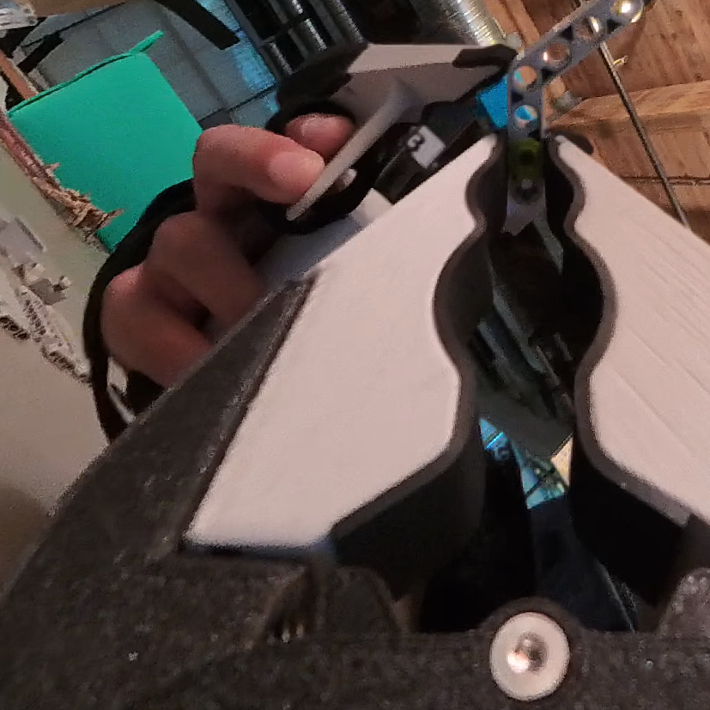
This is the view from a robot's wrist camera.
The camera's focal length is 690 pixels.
Of the spot at 578,102 and the spot at 610,590, the one with the larger depth is the spot at 578,102.
The camera sees the spot at 238,294 at a depth of 23.4 cm.
The z-distance from the camera to the spot at 49,309 is 56.6 cm.
The straight-line distance between the spot at 242,433 and the spot at 49,309 is 52.4 cm.
